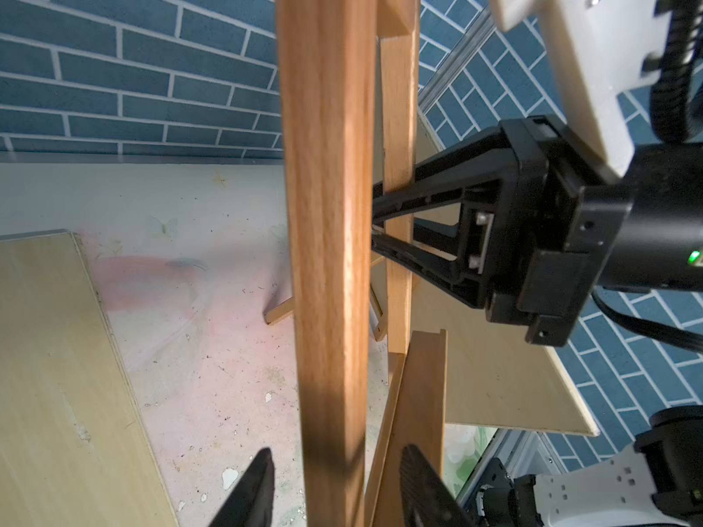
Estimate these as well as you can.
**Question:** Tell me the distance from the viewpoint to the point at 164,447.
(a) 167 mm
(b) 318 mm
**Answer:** (b)

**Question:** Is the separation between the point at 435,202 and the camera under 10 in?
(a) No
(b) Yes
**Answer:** (b)

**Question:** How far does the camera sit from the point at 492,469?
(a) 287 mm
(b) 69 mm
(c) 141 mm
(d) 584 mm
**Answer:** (d)

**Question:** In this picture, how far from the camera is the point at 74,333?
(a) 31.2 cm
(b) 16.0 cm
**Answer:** (a)

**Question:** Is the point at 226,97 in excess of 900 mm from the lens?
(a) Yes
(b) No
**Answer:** (b)

